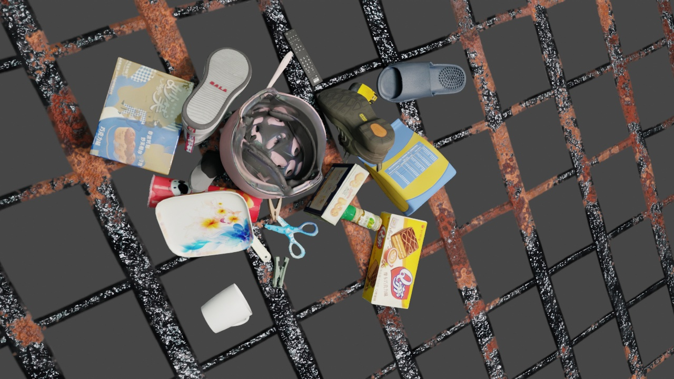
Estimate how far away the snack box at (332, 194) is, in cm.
112.2
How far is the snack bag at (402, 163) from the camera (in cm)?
121.8
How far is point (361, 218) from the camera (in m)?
1.184
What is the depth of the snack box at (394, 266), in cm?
123.5
